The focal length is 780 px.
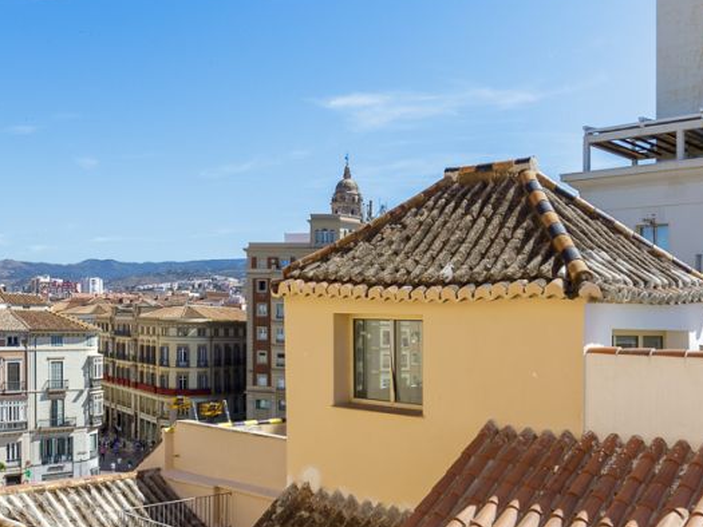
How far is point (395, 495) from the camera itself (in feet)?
25.8

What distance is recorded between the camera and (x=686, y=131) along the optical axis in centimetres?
2684

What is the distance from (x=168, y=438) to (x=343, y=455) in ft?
27.5

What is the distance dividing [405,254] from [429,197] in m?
1.33

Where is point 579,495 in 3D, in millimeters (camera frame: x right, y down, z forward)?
(1653, 1693, 5479)

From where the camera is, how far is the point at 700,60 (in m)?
30.7

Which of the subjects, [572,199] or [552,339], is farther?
[572,199]

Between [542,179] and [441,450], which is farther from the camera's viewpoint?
[542,179]

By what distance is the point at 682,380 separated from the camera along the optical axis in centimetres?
558

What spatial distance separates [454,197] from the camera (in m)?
9.23

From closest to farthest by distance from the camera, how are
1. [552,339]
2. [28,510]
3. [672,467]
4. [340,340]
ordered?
[672,467] < [552,339] < [340,340] < [28,510]

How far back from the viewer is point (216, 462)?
48.5 feet

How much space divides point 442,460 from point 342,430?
4.73 feet

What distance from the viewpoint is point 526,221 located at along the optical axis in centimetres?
791

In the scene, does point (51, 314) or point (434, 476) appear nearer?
point (434, 476)

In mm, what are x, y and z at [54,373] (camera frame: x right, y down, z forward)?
(-25324, 9643, 66557)

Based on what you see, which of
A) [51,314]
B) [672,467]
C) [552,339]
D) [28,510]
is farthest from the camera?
[51,314]

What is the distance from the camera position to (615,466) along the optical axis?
5610mm

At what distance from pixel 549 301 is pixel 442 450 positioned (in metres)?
1.86

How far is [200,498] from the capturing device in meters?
14.7

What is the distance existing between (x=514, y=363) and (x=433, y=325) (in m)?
1.04

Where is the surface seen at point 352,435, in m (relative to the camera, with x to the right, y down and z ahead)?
(0.03, 1.89, 8.33)

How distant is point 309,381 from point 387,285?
5.77ft
